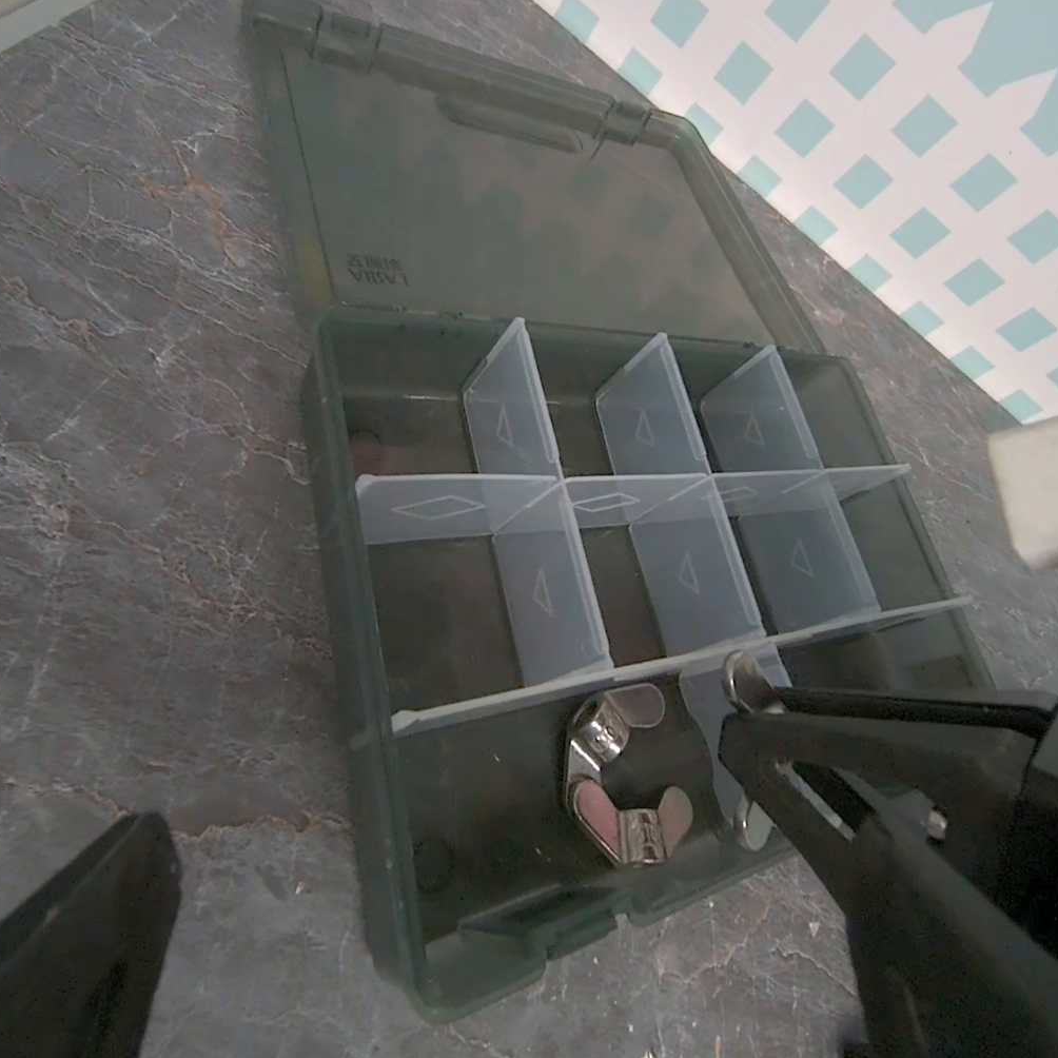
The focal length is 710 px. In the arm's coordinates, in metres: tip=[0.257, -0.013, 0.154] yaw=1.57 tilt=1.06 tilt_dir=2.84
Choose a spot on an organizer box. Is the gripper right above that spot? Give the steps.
Organizer box: pixel (395, 862)
Where the gripper would land: (262, 882)
Error right in the picture ≈ 0.024 m
Error up in the picture ≈ 0.004 m
Picture right, in the arm's axes = (cos(yaw), sin(yaw)) = (cos(1.57), sin(1.57)) = (0.001, 1.000)
Picture up, in the arm's axes = (-sin(yaw), cos(yaw)) = (-1.000, 0.001)
Move = error right * picture right + error up * picture up = 0.024 * (0.001, 1.000) + 0.004 * (-1.000, 0.001) = (-0.004, 0.024) m
New position = tip + move = (0.257, -0.013) + (-0.004, 0.024) = (0.253, 0.011) m
Distance to move = sqrt((-0.004)^2 + 0.024^2) = 0.024 m
Lined up (within 0.02 m)? 0.024 >= 0.02, so no
